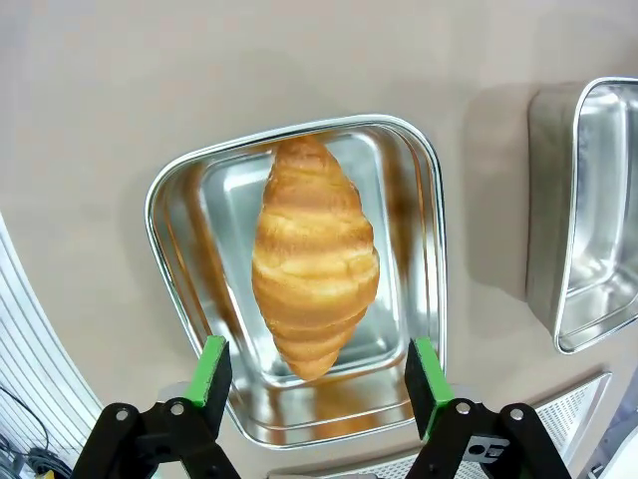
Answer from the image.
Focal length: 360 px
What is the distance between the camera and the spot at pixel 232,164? 187 millimeters
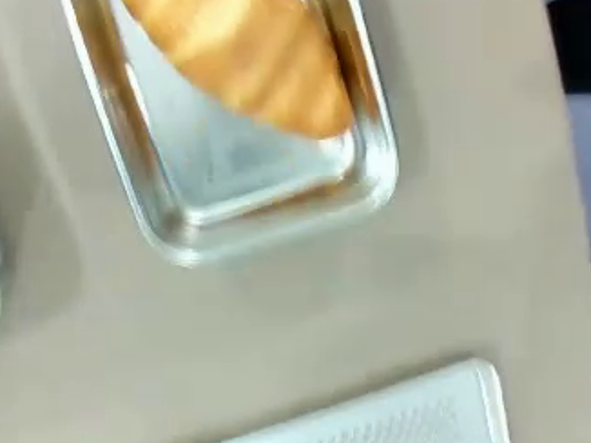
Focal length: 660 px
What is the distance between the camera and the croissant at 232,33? 297 millimeters
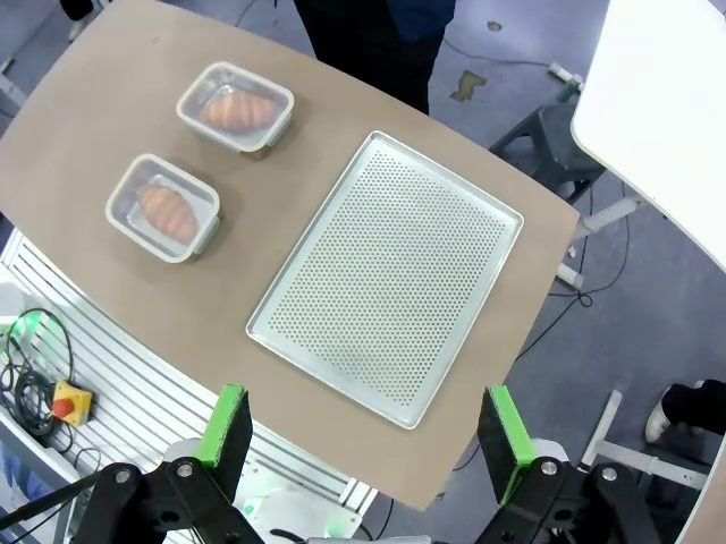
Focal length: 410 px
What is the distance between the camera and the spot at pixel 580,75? 1782 millimeters
